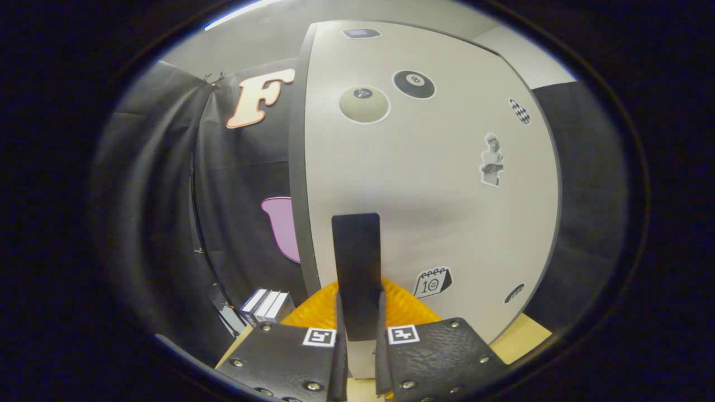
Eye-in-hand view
| the little bust figure sticker located at (492, 158) camera depth | 155 mm. |
| the cabinet door located at (435, 211) z distance from camera | 155 mm. |
| distant one of the dark flat handle located at (356, 268), the calendar sticker located at (432, 281) | The calendar sticker. |
| distance the spot at (426, 183) to the calendar sticker located at (432, 281) | 113 mm. |
| Distance (the pale round ball sticker located at (363, 105), the dark eight-ball sticker located at (414, 84)) | 66 mm. |
